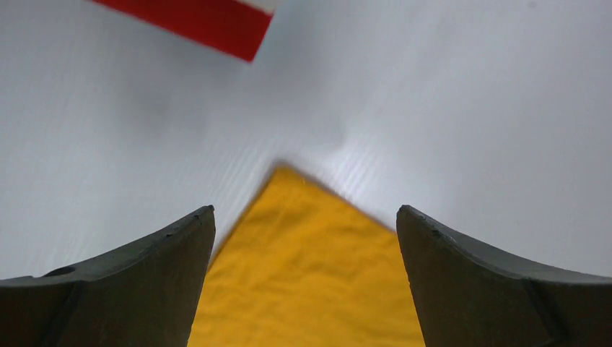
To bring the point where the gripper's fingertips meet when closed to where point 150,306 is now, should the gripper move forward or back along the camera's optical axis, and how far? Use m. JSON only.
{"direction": "back", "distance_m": 0.061}

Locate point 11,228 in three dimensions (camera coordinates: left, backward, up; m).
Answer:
(0.178, -0.185, -0.033)

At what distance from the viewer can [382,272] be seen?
0.237 m

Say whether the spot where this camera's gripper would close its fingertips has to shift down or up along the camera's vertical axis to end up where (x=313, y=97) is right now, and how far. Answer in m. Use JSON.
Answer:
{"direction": "up", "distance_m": 0.063}

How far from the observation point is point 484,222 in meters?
0.232

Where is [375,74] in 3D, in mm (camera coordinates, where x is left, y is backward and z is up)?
(-39, -179, 58)

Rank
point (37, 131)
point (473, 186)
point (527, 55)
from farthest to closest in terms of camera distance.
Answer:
1. point (473, 186)
2. point (527, 55)
3. point (37, 131)

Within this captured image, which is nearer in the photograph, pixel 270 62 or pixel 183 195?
pixel 270 62

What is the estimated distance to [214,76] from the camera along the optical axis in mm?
168

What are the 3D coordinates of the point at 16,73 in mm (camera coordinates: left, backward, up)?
(147, -155, 50)

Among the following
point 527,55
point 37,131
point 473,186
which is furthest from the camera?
point 473,186

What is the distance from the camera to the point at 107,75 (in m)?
0.161

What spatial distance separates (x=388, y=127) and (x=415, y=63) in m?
0.040

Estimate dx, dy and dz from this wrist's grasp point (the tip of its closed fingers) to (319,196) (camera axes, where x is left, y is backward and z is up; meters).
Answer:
(-0.009, -0.056, 0.004)

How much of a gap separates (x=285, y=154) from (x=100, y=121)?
0.340ft

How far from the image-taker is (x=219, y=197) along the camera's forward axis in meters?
0.196

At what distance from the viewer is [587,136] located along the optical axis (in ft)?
0.707

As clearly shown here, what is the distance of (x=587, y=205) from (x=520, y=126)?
0.101 metres

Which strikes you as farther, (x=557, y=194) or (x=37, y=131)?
(x=557, y=194)

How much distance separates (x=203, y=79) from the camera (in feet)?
0.551

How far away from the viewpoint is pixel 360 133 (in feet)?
0.629

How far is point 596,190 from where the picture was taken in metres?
0.235

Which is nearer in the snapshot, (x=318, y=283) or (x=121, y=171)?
(x=121, y=171)

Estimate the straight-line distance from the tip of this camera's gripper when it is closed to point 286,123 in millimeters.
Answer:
61

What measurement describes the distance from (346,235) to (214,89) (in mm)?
129

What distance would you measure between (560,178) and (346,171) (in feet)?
0.536

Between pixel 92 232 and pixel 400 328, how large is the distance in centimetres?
24.4
